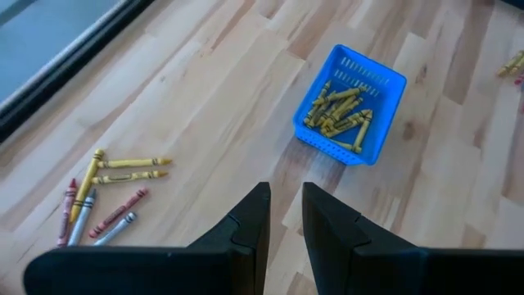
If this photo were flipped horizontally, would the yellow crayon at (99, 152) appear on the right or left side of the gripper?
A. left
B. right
B
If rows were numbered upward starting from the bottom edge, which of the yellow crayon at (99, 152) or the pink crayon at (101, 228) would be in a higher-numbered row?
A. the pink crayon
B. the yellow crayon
B
